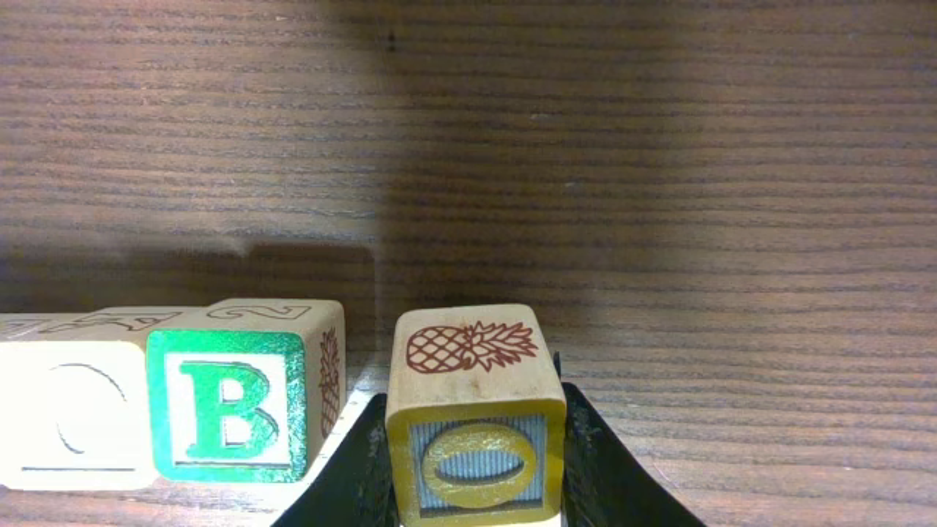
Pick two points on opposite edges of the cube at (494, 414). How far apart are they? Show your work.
Actual size ~ 2.9 cm
Opposite edges: (386, 418), (563, 412)
Apparent size = sqrt((563 - 386)**2 + (418 - 412)**2) = 177 px
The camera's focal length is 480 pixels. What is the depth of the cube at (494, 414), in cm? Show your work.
Distance = focal length * actual size / apparent size = 480 * 2.9 / 177 = 7.9 cm
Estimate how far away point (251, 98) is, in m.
0.11
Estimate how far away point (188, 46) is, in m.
0.11
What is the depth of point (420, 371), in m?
0.08
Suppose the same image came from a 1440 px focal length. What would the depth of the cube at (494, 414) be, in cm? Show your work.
Distance = focal length * actual size / apparent size = 1440 * 2.9 / 177 = 23.6 cm
